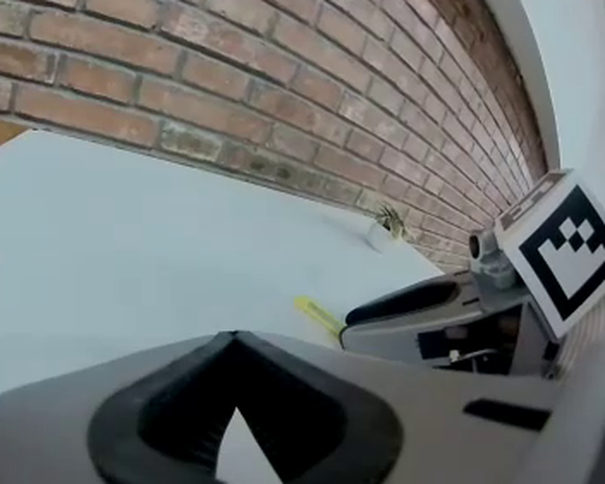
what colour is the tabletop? The tabletop is white.
depth of the surface at <219, 265>
Roughly is fine. 23 cm.
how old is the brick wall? can't tell from a photo
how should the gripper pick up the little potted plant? gently, by the pot, not the leaves
Seen from the camera, which is farther off, the spot seen at <318, 313> or the surface at <327, 81>? The surface at <327, 81>.
